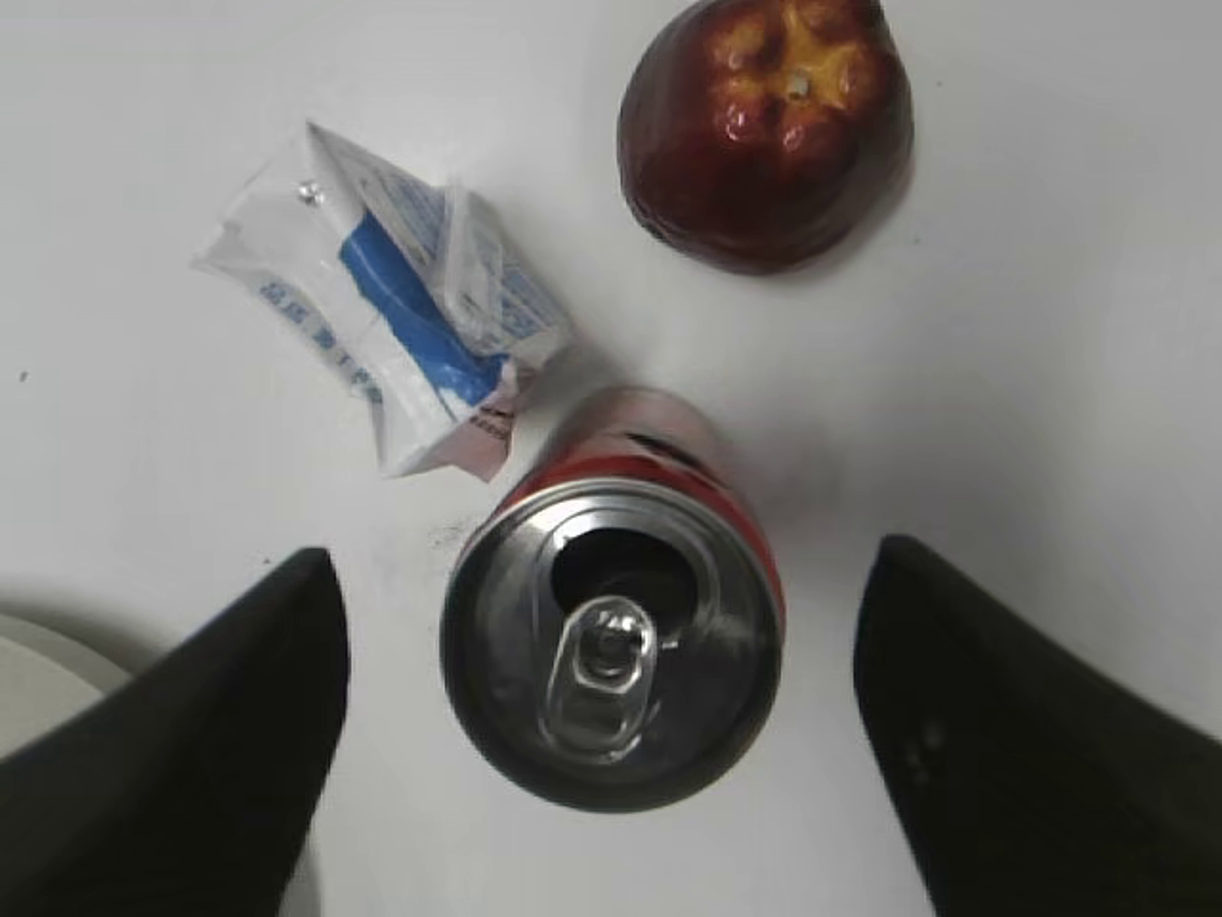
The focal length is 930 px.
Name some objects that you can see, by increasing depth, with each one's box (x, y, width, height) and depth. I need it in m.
red soda can: [441, 390, 344, 422], 0.146 m
crumpled white carton: [197, 124, 374, 356], 0.177 m
dark red apple: [619, 0, 294, 273], 0.201 m
white plate: [0, 615, 126, 143], 0.292 m

